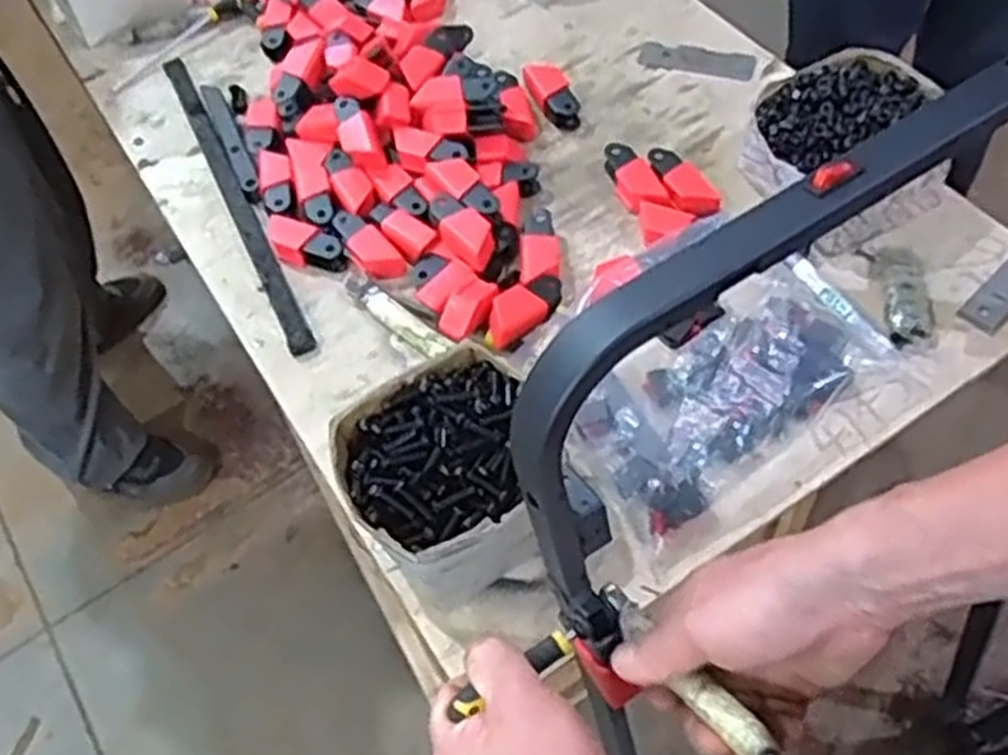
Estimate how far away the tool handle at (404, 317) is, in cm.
82.7
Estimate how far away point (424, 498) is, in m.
0.647
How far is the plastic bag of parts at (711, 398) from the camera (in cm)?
74.8
